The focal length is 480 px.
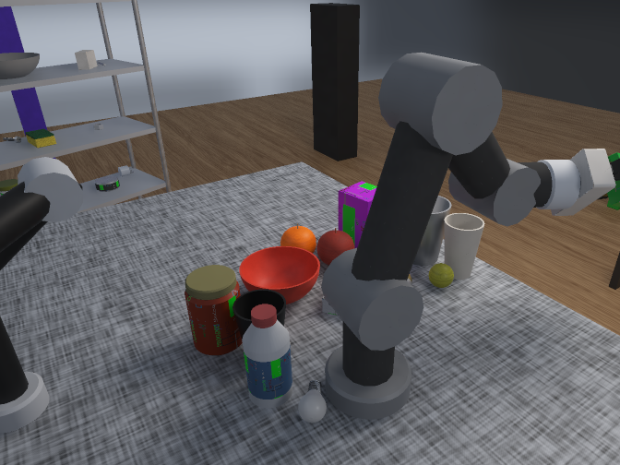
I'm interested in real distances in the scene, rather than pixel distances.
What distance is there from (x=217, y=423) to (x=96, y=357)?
0.753 feet

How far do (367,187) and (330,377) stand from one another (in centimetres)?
42.7

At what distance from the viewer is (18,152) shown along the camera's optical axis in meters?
1.611

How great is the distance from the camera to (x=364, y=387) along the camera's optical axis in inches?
23.04

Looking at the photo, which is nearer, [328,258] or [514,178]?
[514,178]

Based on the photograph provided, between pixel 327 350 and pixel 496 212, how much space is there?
30.7 cm

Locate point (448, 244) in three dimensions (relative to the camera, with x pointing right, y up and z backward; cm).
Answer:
(24.2, -2.2, -82.2)

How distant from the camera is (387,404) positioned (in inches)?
22.60

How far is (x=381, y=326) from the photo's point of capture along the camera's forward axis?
52.4 centimetres

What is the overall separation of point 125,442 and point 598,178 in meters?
0.683

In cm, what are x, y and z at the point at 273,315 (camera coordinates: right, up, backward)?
(-4.2, -9.7, -56.6)

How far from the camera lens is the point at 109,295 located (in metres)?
0.839

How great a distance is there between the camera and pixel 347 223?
0.927 metres

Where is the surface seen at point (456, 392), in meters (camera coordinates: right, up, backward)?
(0.191, -0.209, -0.617)

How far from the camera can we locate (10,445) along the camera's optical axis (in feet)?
1.896

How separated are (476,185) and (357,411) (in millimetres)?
316

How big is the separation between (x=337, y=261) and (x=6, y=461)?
1.432 feet

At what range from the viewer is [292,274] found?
855mm

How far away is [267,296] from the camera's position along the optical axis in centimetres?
69.0
